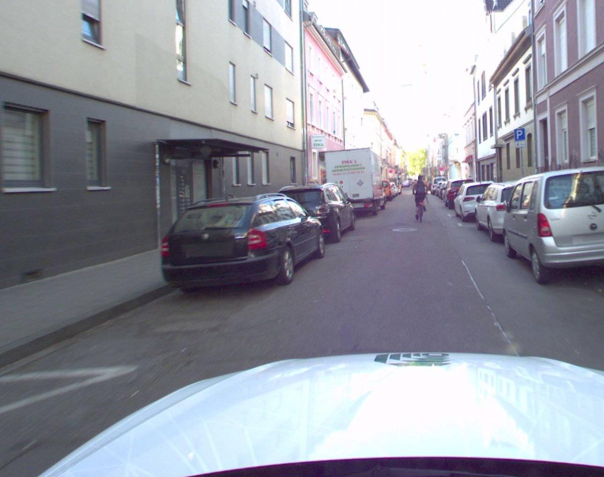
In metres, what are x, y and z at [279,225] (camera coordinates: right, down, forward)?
(-0.27, -0.23, 7.47)

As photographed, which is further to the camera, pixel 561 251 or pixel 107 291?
pixel 107 291

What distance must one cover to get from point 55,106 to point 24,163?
108cm

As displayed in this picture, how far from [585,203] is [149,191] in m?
9.67

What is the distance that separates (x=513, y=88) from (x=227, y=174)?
16768mm

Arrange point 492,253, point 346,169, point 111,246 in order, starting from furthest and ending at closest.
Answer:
point 346,169 > point 111,246 > point 492,253

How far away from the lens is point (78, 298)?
24.4 ft

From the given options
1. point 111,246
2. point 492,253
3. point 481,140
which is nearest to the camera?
point 492,253

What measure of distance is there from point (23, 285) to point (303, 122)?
755 inches

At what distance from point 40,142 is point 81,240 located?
1.92 m

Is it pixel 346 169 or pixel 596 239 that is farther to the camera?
pixel 346 169

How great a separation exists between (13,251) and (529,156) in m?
20.0

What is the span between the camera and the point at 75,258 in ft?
31.8

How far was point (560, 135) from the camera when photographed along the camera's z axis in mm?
15521

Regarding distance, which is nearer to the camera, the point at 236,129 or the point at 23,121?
the point at 23,121

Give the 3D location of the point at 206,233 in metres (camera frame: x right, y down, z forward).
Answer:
(-1.25, -0.10, 6.91)

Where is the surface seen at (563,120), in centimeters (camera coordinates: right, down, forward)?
(986, -432, 1518)

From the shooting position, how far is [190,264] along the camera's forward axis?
6975 mm

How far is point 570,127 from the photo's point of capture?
46.1ft

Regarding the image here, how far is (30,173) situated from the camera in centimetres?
902

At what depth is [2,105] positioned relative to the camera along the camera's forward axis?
8059mm

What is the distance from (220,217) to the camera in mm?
7317

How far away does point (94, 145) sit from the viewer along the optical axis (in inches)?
409
